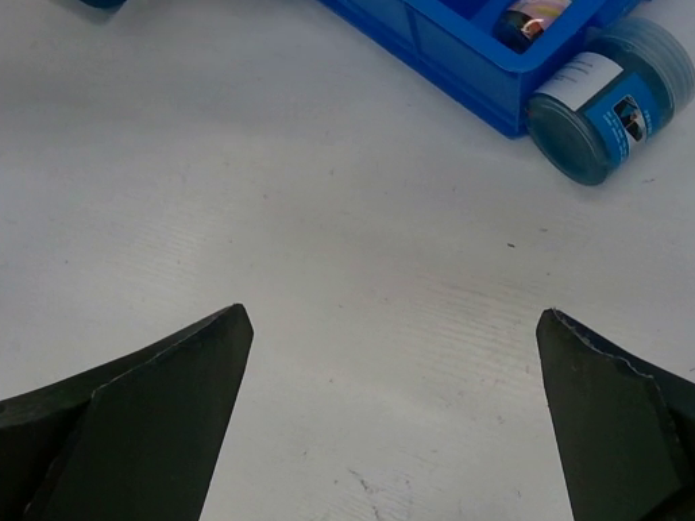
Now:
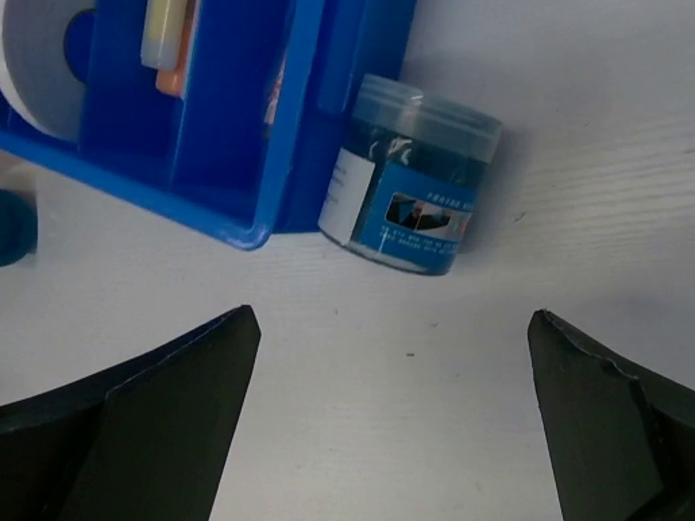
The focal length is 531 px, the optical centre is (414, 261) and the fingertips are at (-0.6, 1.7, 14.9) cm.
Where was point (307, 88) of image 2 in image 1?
[605, 1]
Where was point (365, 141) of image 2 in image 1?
[618, 53]
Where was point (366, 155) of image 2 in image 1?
[617, 61]
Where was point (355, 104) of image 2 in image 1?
[614, 28]
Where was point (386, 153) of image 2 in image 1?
[634, 66]
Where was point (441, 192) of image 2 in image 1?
[651, 115]
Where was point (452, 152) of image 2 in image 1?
[670, 93]
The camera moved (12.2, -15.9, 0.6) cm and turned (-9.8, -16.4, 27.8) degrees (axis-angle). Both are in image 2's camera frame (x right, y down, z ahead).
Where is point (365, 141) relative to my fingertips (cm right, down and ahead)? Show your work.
In image 1: (618, 53)
Lens distortion: small
Without the rotation = (618, 53) rotated by (9.8, 16.4, -27.8) degrees = (660, -234)
Shift in y = -234 - 141 = -375 px
Pixels from centre = -234 - 261 = -495 px
Depth = (focal length * move down - pixels from centre * move ahead) / shift = (531 * (-15.9) - (-495) * 0.6) / (-375) = (-8442.9 - (-297)) / (-375) = -8145.9 / (-375) = 21.7 cm
Right of the camera = (x - centre x) * depth / focal length = (365 - 414) * 21.7 / 531 = -2.0 cm
Down from the camera = (y - centre y) * depth / focal length = (141 - 261) * 21.7 / 531 = -4.9 cm
Offset = (right, down, depth) - fingertips = (-2.0, -4.9, 21.7) - (-0.6, 1.7, 14.9) = (-1.4, -6.6, 6.8) cm
Between the fingers? no
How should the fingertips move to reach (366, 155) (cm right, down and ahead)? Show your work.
In image 1: (617, 61)
Lens distortion: small
Without the rotation = (617, 61) rotated by (9.8, 16.4, -27.8) degrees = (663, -224)
Shift in y = -224 - 155 = -379 px
Pixels from centre = -224 - 261 = -485 px
Depth = (focal length * move down - pixels from centre * move ahead) / shift = (531 * (-15.9) - (-485) * 0.6) / (-379) = (-8442.9 - (-291)) / (-379) = -8151.9 / (-379) = 21.5 cm
Right of the camera = (x - centre x) * depth / focal length = (366 - 414) * 21.5 / 531 = -1.9 cm
Down from the camera = (y - centre y) * depth / focal length = (155 - 261) * 21.5 / 531 = -4.3 cm
Offset = (right, down, depth) - fingertips = (-1.9, -4.3, 21.5) - (-0.6, 1.7, 14.9) = (-1.3, -6.0, 6.6) cm
Between the fingers? no
